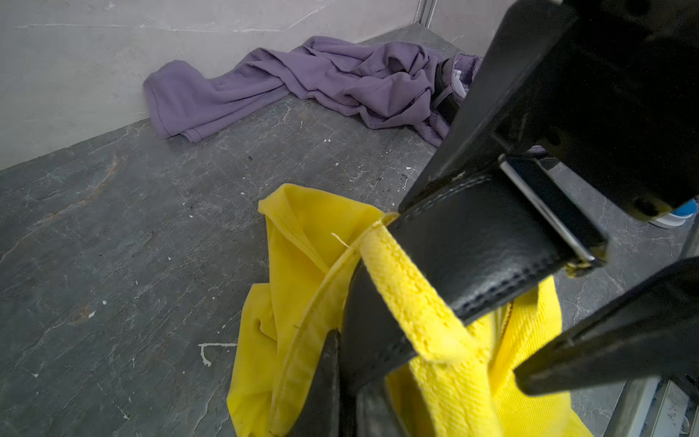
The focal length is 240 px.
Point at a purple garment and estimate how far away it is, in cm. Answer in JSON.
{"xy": [375, 82], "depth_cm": 45.4}
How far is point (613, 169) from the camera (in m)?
0.095
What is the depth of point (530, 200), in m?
0.076
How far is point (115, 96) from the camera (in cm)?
38.8
